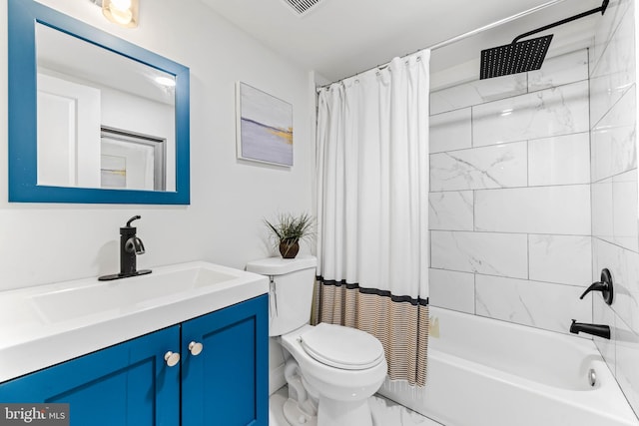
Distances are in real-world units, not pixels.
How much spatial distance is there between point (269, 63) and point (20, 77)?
1.22 m

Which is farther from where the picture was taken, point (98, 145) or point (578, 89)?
point (578, 89)

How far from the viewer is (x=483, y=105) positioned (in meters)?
2.01

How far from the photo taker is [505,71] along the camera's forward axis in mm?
1673

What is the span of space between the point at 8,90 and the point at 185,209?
69 cm

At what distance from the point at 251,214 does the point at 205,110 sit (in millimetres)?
627

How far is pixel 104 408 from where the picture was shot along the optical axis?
2.23ft

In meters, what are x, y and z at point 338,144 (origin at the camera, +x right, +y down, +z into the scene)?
(0.14, -0.49, 1.94)

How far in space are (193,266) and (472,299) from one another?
195 cm

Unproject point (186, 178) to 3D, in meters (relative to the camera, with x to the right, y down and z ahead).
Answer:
(-0.65, -0.17, 1.33)

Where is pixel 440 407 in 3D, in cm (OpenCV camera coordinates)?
(68, 108, 151)

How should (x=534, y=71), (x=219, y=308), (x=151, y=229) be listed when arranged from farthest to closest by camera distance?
(x=534, y=71)
(x=151, y=229)
(x=219, y=308)

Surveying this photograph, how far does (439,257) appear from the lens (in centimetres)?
221

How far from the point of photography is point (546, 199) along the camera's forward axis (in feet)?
5.84

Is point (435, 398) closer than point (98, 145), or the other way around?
point (98, 145)

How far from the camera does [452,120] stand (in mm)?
2154

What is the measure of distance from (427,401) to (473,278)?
933 millimetres

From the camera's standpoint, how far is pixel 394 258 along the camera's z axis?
1652 mm

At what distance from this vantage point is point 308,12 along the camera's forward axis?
1.46m

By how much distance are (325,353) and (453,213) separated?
1487 mm

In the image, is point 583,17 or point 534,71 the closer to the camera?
point 583,17

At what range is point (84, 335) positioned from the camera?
643 millimetres

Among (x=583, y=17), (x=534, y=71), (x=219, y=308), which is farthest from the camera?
(x=534, y=71)
